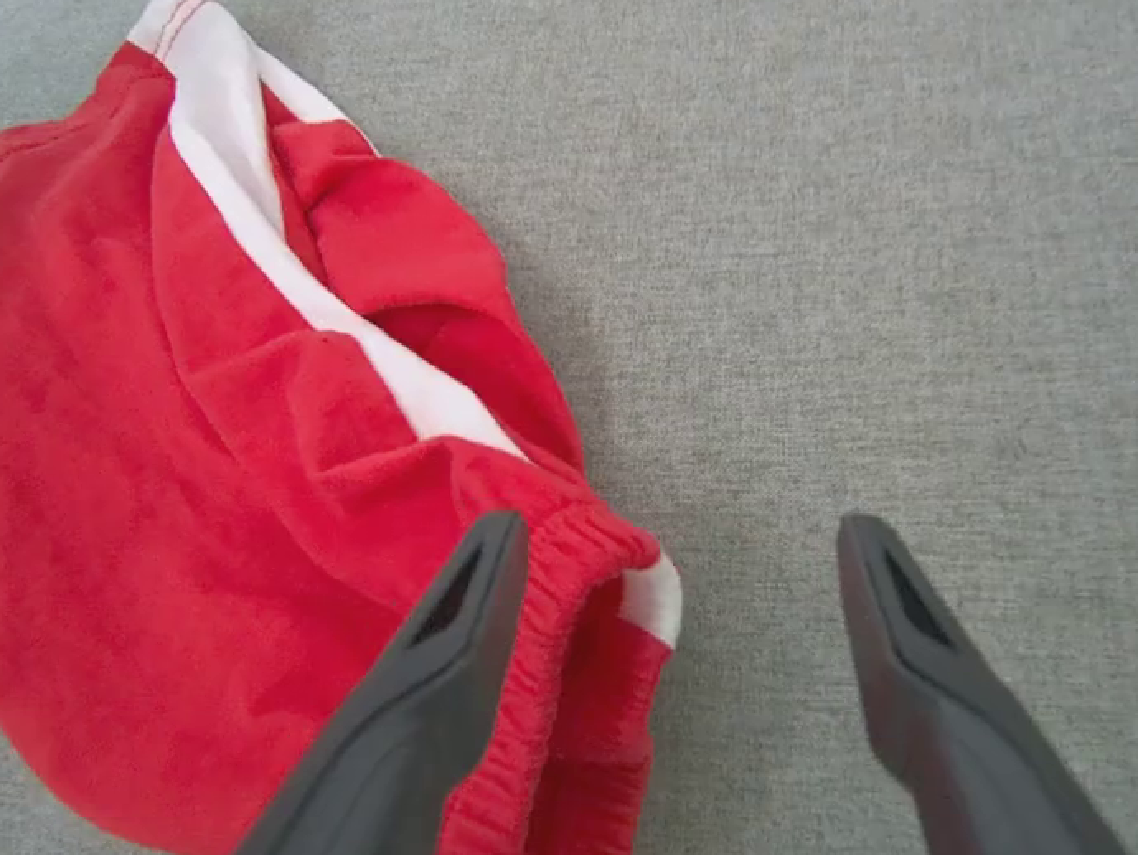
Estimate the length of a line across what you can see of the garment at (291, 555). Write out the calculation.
Physical size ≈ 15.7 cm
Opposite edges: (76, 811), (511, 295)
Size in pixels = sqrt((511 - 76)^2 + (811 - 295)^2) = 675 px
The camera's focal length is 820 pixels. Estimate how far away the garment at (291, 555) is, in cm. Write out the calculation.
Distance = focal length * physical size / size in pixels = 820 * 15.7 / 675 = 19.1 cm
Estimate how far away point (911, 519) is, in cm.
18.6
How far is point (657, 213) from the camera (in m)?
0.226
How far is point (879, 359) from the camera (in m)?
0.199
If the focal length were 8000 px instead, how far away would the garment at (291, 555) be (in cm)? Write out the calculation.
Distance = focal length * physical size / size in pixels = 8000 * 15.7 / 675 = 186.1 cm
